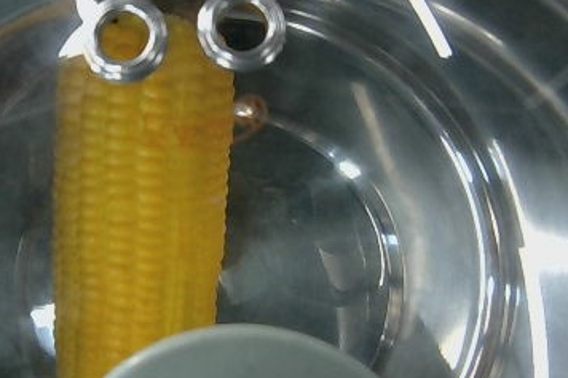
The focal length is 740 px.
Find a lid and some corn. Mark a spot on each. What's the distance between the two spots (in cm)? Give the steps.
Lid: pixel (161, 101), depth ≈ 19.5 cm
Corn: pixel (144, 145), depth ≈ 19.6 cm
Offset in the image plane ≈ 1.3 cm
Depth offset = 19.6 - 19.5 = 0.1 cm
Distance = √(offset in the image plane² + depth offset²) = √(1.3² + 0.1²) = 1.3 cm
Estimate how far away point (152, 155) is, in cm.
19.7
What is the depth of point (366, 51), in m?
0.22
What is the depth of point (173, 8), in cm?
19.0
